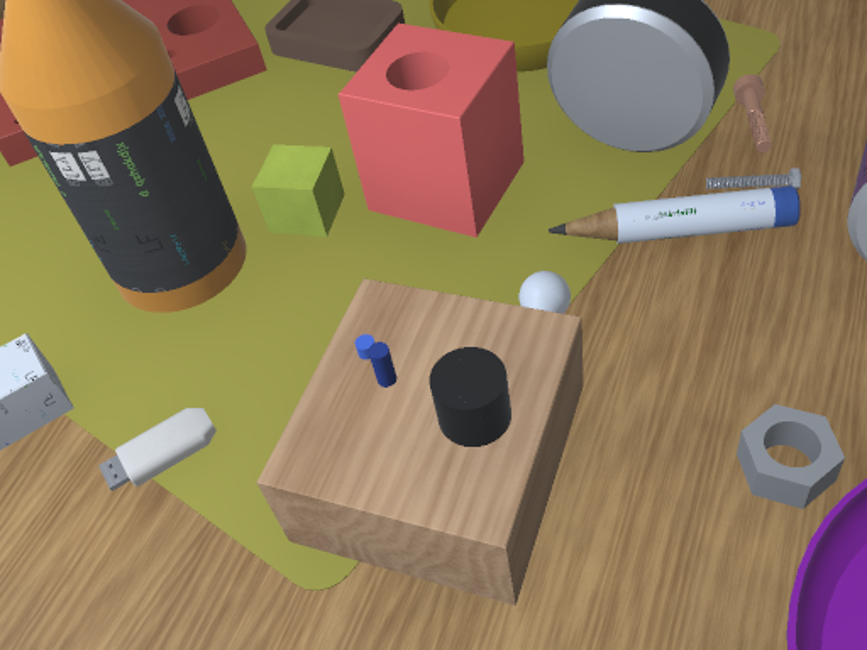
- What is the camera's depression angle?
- 49 degrees
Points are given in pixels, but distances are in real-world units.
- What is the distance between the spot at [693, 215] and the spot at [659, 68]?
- 2.8 in
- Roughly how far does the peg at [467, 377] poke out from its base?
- 0.9 in
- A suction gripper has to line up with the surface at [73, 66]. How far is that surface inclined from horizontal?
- 59 degrees
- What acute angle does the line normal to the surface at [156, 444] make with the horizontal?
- 90 degrees
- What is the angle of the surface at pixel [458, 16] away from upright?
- 89 degrees
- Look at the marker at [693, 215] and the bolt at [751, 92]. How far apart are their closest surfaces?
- 1.4 in
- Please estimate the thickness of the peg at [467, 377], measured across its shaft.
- 1.1 in
